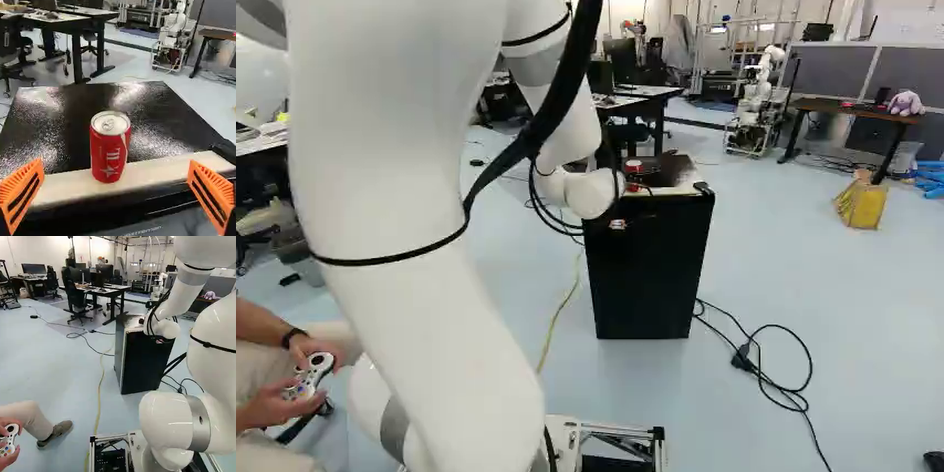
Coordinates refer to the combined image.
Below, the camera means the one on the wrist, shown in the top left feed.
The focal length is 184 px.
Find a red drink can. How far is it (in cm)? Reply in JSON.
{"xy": [111, 148], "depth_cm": 24.5}
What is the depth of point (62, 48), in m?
3.596
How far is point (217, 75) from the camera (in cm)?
312.3
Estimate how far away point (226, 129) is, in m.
1.831
